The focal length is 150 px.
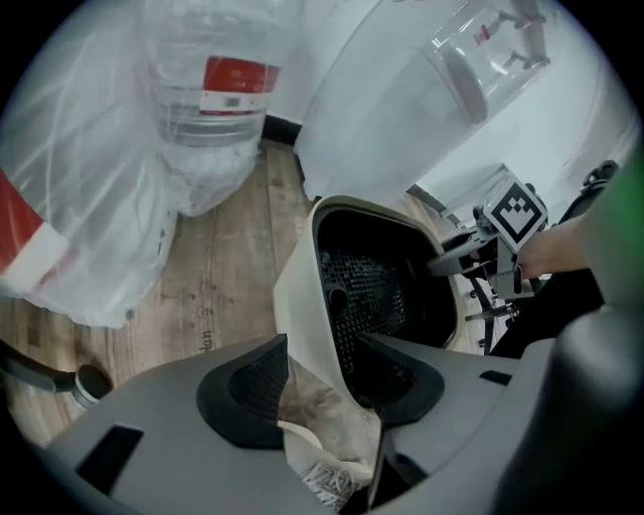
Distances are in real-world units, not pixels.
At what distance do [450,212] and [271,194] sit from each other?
1517mm

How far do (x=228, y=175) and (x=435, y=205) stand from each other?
1.41 metres

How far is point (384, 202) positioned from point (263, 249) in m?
0.40

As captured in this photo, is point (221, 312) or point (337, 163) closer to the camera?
point (221, 312)

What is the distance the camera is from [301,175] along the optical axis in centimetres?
41.9

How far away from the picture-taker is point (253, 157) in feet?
0.96

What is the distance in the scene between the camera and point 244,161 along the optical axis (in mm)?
272

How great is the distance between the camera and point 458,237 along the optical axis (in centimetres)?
21.0

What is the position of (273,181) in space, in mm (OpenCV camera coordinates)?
(-125, -199, 357)

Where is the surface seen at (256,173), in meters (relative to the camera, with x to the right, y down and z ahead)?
(-0.167, -0.218, 0.341)

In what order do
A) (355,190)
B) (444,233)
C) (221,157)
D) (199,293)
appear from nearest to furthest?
(199,293) → (221,157) → (355,190) → (444,233)

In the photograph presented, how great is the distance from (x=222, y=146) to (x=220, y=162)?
0.03 metres

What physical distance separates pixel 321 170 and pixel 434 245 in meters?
0.29

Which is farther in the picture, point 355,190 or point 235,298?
point 355,190

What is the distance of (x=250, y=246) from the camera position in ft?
0.86

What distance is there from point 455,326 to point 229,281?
0.35m

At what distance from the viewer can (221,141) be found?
196 mm

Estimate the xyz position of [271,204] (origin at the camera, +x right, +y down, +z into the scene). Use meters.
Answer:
(-0.115, -0.123, 0.325)

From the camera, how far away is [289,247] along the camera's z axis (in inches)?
11.91

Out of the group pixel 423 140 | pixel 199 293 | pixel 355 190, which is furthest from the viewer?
pixel 355 190

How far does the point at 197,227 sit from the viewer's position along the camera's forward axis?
22.5 centimetres

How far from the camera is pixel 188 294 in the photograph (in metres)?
0.18
